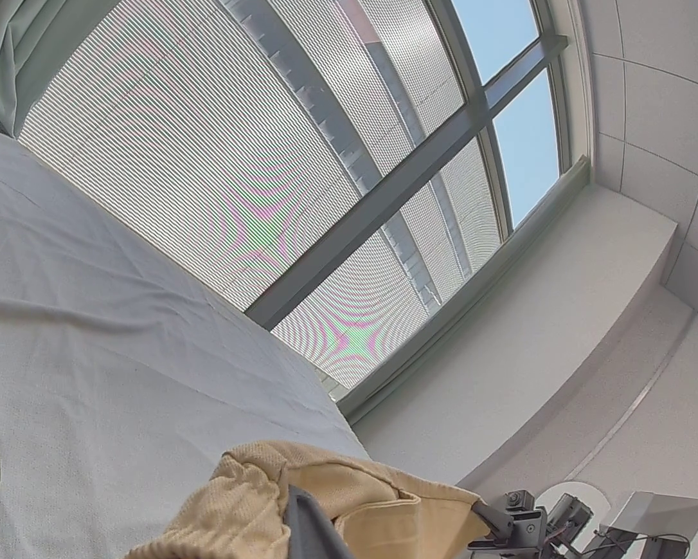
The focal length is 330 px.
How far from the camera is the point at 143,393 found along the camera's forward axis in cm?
42.8

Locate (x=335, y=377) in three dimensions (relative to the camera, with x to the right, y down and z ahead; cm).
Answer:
(-7.1, 61.9, 206.1)

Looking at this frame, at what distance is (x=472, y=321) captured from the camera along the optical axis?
7.447 feet

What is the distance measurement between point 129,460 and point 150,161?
3.291 ft

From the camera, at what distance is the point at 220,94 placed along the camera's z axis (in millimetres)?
1008

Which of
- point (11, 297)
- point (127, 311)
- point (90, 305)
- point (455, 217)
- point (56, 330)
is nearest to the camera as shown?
point (11, 297)

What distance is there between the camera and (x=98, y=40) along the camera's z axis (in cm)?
68.0

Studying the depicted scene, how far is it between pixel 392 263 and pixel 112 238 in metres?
1.40

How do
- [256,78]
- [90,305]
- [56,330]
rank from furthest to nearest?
[256,78] → [90,305] → [56,330]

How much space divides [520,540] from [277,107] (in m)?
1.35

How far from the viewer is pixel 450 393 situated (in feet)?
6.80

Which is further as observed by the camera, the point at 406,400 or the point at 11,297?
the point at 406,400

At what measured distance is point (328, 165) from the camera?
1.43 metres

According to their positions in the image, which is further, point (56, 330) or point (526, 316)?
point (526, 316)

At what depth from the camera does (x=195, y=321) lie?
0.83 metres

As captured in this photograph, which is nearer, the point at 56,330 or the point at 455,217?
the point at 56,330

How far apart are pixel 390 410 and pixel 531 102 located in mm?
2182

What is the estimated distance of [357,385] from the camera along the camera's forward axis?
2.12 meters

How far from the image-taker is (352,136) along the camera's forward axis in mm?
1434

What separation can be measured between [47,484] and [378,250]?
5.384 ft

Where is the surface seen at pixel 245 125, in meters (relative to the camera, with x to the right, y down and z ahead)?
(-0.350, -0.567, 1.120)

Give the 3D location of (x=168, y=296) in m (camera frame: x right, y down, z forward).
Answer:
(-0.475, 0.037, 0.792)

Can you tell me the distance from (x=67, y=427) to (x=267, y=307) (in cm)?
130.5
